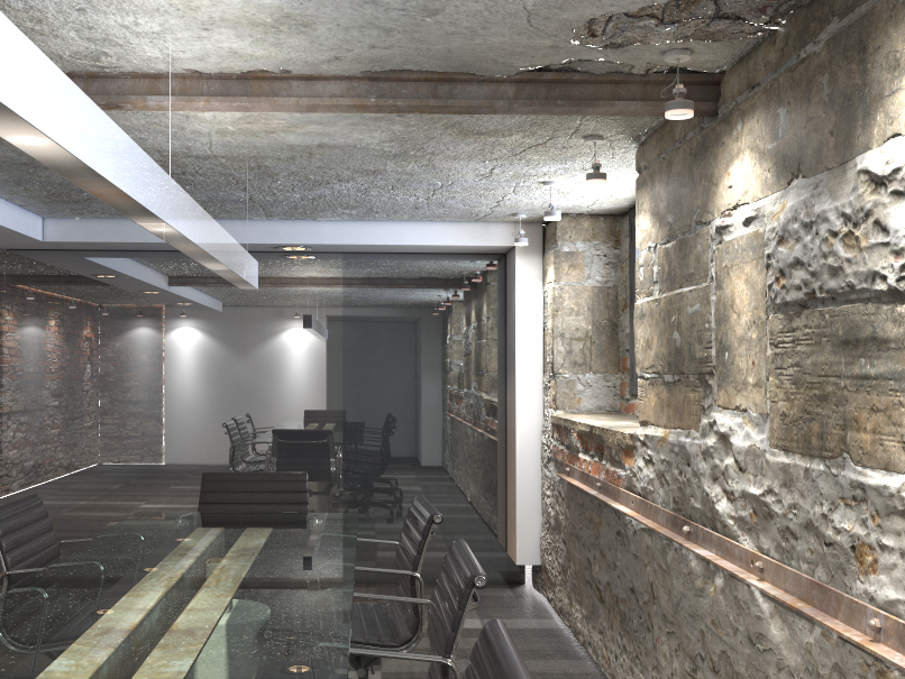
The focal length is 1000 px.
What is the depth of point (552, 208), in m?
4.466
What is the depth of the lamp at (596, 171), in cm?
363.3
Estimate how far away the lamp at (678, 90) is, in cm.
266.3
